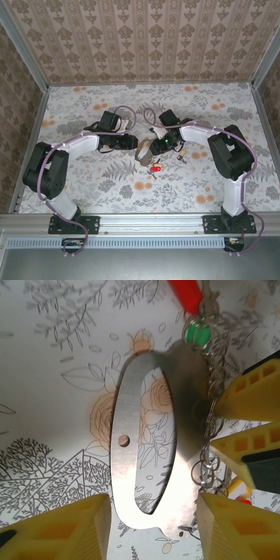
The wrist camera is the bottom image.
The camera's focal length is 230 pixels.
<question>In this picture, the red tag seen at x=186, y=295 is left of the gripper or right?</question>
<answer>Right.</answer>
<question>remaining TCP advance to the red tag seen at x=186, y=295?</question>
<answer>The red tag seen at x=186, y=295 is 124 mm ahead.</answer>
